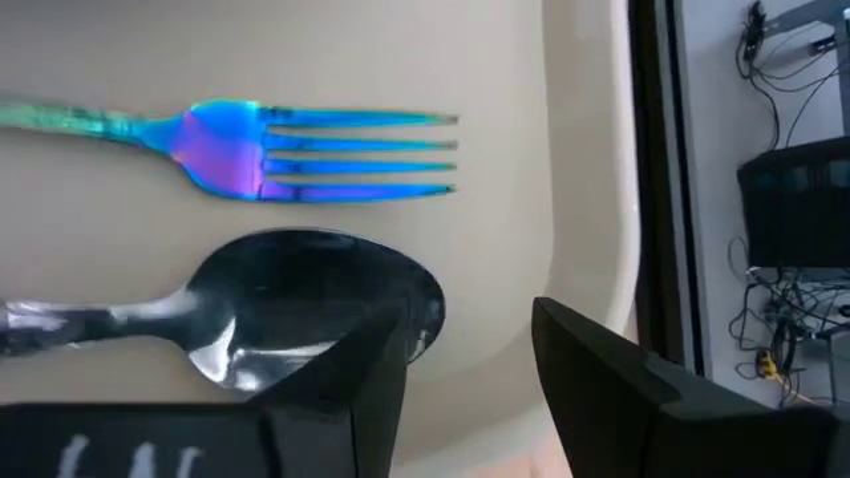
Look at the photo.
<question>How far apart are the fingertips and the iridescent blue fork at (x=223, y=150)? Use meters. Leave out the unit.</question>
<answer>0.072</answer>
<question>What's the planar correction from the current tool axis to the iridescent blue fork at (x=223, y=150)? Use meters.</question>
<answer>left: 0.059 and up: 0.040</answer>
